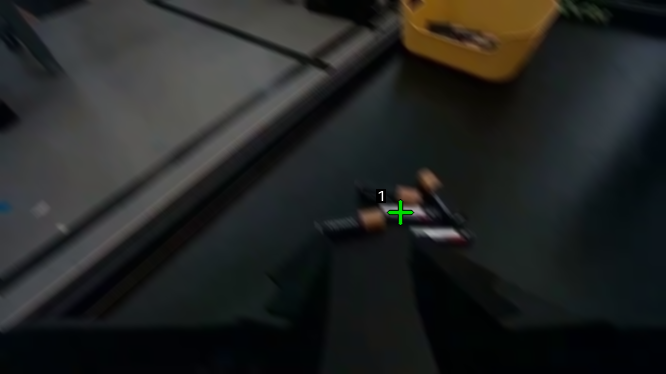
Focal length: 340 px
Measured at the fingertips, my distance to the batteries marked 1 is 6 inches.
